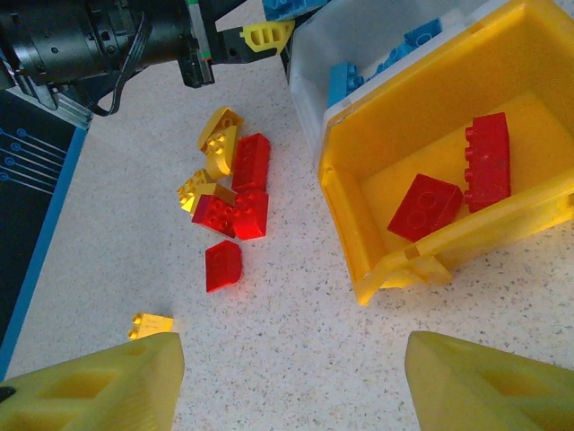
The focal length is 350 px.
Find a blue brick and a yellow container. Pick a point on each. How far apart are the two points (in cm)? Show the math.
Blue brick: at (345, 80), depth ≈ 32.0 cm
Yellow container: at (508, 63), depth ≈ 22.9 cm
Offset across the image ≈ 9.6 cm
Depth offset = 32.0 − 22.9 = 9.1 cm
Distance = √(offset across the image² + depth offset²) = √(9.6² + 9.1²) = 13.2 cm
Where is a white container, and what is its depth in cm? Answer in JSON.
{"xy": [357, 31], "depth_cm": 32.0}
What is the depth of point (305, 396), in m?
0.277
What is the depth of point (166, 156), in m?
0.540
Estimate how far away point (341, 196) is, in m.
0.270
